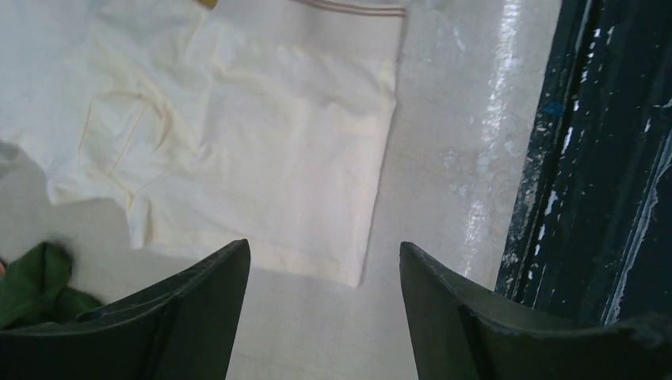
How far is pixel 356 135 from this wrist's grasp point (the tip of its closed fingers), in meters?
0.13

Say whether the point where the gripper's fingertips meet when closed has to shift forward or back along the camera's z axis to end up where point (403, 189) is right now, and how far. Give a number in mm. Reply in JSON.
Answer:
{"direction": "forward", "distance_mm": 112}

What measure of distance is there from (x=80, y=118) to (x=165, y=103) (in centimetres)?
7.7

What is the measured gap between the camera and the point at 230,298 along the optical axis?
0.12 m

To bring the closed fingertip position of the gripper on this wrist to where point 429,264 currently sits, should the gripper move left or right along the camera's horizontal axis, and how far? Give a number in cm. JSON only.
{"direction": "right", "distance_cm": 3.7}

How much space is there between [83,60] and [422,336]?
318mm

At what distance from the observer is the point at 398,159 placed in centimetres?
25.7

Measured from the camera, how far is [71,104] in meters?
0.28

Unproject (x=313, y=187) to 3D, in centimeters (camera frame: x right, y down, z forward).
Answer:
(-2.1, -0.3, 26.8)

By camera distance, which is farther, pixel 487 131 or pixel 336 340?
pixel 336 340

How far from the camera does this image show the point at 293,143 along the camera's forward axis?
10.36 inches

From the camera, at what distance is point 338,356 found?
29.6cm

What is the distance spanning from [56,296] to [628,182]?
0.47 meters

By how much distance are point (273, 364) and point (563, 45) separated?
0.34m

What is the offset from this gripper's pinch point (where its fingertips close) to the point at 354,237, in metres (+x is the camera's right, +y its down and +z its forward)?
(0.019, 0.012, 0.124)

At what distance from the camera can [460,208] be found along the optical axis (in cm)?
25.9

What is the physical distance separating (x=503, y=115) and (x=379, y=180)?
9.9 centimetres

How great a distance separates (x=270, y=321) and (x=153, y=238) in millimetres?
124

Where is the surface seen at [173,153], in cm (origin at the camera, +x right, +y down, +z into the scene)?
(-13.5, -3.1, 27.5)

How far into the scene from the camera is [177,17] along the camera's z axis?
253 millimetres

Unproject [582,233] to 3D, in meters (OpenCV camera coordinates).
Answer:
(0.177, 0.031, 0.248)

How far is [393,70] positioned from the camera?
244 millimetres

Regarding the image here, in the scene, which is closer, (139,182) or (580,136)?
(580,136)

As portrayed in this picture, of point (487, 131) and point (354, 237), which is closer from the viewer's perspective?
point (487, 131)

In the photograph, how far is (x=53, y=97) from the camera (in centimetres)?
27.7
